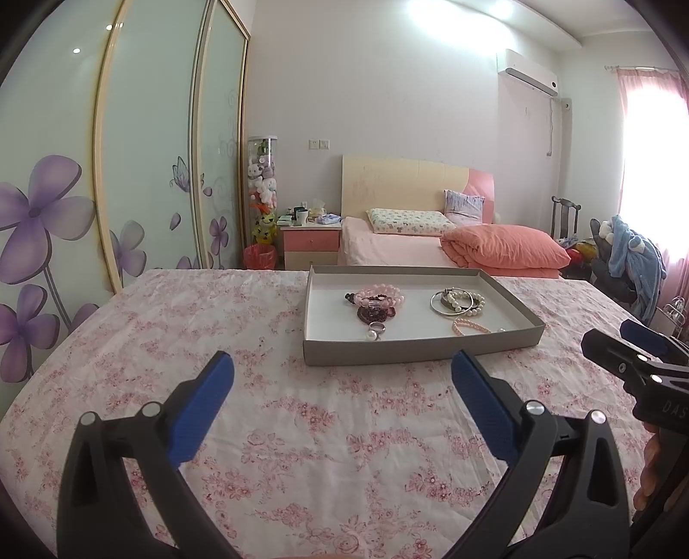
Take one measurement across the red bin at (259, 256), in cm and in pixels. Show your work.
Physical size ≈ 26.2 cm
Opposite edges: (243, 256), (277, 256)
Apparent size = 277 - 243 = 34 px
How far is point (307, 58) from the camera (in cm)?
166.4
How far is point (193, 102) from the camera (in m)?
1.055
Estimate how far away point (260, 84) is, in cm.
173.2
